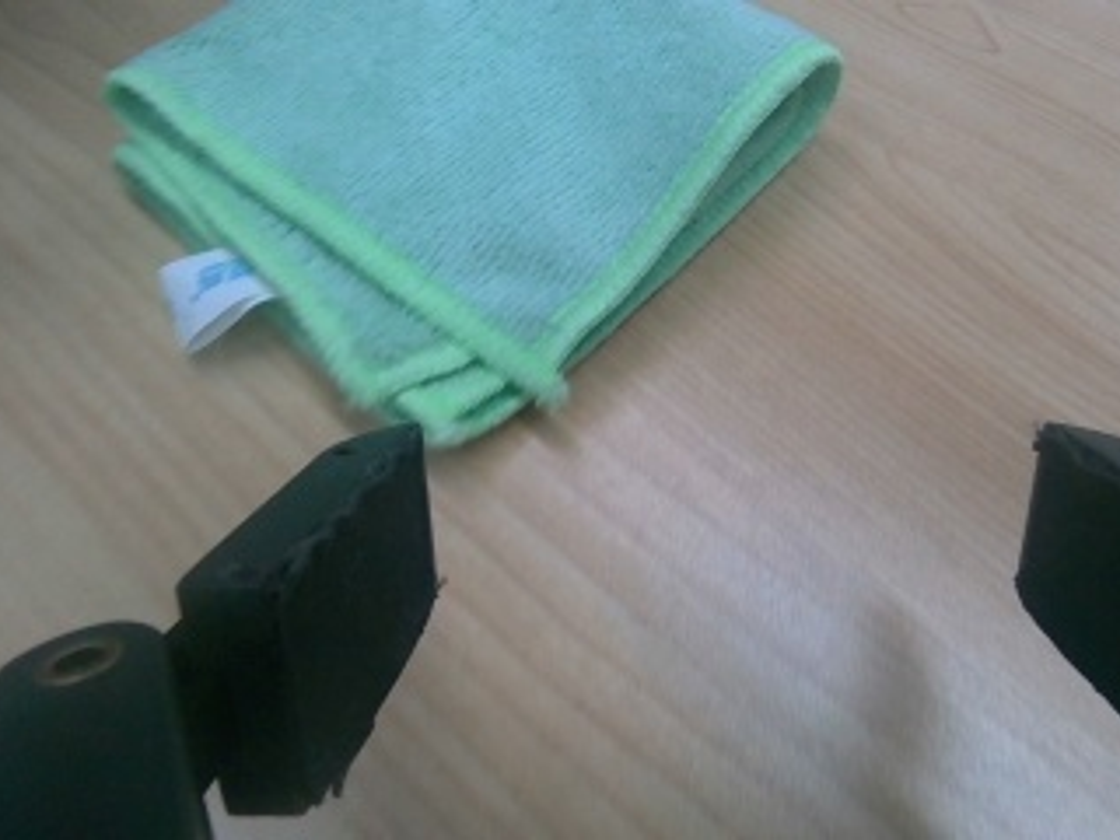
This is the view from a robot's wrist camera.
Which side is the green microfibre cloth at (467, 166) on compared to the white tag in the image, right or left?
right
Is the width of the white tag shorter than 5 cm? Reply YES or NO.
YES
